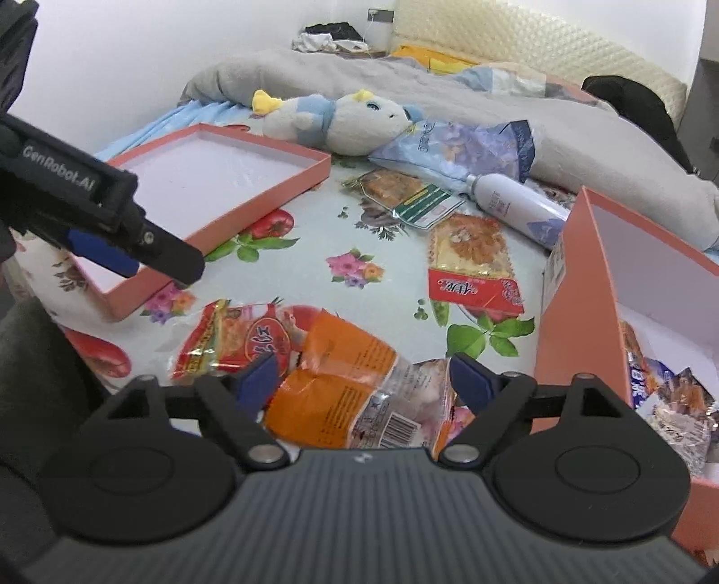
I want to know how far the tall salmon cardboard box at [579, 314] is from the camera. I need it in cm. The tall salmon cardboard box at [579, 314] sits about 19.8 cm away.
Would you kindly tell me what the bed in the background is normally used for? It is normally used for sleeping or resting.
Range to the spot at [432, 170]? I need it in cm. About 46.4 cm from the camera.
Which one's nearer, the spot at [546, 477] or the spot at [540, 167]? The spot at [546, 477] sits closer.
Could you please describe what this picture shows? The picture shows a black gripper in front of a floral-patterned surface holding several packaged items, a spray can, a plush toy and two salmon-pink boxes, with a bed in the background.
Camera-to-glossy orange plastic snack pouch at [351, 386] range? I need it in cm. It's roughly 19.7 cm from the lens.
